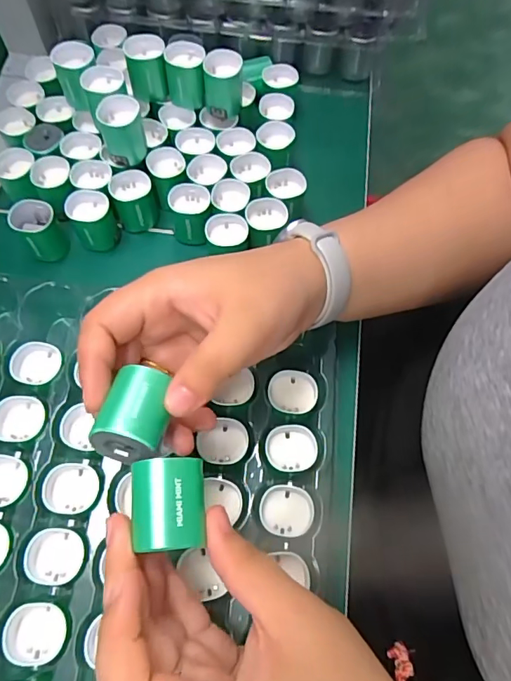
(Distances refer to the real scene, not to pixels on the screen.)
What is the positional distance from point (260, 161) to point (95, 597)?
315 millimetres

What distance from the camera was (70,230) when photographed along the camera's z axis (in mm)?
364

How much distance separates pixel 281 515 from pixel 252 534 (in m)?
0.022

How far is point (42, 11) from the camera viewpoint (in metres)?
0.437

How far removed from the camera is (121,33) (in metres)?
0.436

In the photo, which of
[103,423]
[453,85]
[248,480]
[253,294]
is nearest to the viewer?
[103,423]

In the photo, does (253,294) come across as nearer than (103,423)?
No

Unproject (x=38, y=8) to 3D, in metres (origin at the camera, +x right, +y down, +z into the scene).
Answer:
(-0.186, -0.281, 0.430)

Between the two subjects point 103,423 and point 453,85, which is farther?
point 453,85

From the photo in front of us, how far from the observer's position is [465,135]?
1.530 metres

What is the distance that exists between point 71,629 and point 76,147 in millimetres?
336

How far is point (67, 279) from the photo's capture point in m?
0.369

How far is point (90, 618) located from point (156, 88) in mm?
371

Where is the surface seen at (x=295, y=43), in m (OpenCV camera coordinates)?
(0.036, -0.257, 0.437)

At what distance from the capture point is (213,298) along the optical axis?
224 millimetres

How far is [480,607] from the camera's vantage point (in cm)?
19.7

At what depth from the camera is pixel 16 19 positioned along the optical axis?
0.438 m

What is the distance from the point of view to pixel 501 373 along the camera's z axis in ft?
0.680

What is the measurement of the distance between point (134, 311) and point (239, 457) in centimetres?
10.6

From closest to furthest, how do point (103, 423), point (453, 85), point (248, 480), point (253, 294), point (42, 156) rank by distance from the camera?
point (103, 423), point (253, 294), point (248, 480), point (42, 156), point (453, 85)

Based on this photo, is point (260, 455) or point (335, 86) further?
point (335, 86)

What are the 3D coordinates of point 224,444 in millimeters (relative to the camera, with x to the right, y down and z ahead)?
(-18, 65, 286)

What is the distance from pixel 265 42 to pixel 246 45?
1.7 centimetres
